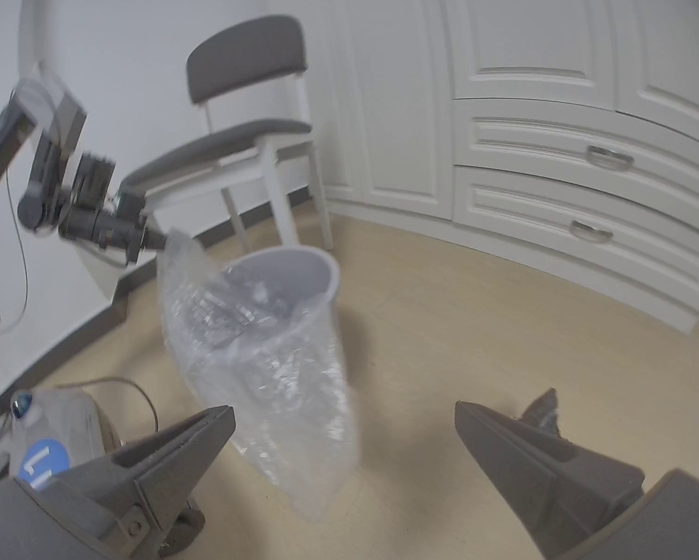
Point (289, 138) sits 46.7 centimetres from the camera.
The photo places point (309, 143) at a depth of 66.3 centimetres.
The estimated distance from point (136, 339) to point (309, 143) is 84.9 centimetres.
The real-world distance between point (460, 78) and point (513, 331) is approximately 63.1 centimetres.
Point (289, 138) and point (333, 75) sit about 53.6 centimetres from each other.
Out of point (460, 78) and point (375, 99), closest to the camera is point (460, 78).
The depth of point (513, 331) is 45.4 centimetres.
Given point (333, 75) and point (136, 339), the farther one from the lens is point (333, 75).
